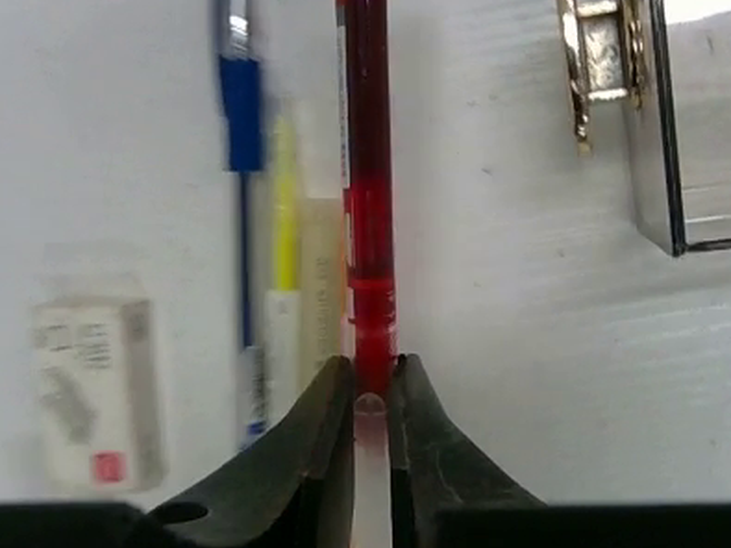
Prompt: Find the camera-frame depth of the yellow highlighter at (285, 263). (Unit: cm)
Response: 20.0

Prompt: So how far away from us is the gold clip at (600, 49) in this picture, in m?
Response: 0.143

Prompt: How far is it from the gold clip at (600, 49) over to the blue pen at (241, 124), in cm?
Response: 9.7

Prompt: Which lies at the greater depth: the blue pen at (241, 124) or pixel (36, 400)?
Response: pixel (36, 400)

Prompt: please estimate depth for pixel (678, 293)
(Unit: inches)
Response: 6.9

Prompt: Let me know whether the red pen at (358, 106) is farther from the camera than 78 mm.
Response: yes

